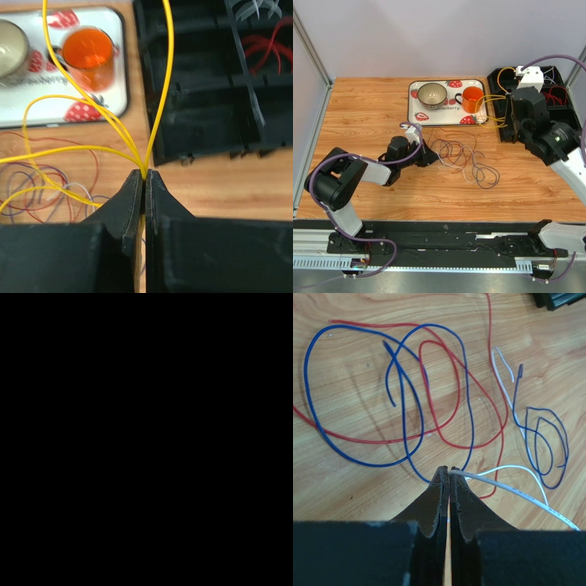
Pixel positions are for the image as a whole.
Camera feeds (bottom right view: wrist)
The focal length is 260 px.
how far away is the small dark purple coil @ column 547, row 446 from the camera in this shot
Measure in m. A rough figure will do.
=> Looks like 0.31m.
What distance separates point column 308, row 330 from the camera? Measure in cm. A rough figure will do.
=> Somewhere near 16cm.
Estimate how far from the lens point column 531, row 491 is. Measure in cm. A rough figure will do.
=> The depth is 28cm.
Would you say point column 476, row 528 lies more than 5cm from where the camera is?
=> yes
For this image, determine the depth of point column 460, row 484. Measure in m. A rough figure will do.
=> Looks like 0.11m.
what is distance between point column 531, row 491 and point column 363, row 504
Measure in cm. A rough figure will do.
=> Straight line: 18cm.
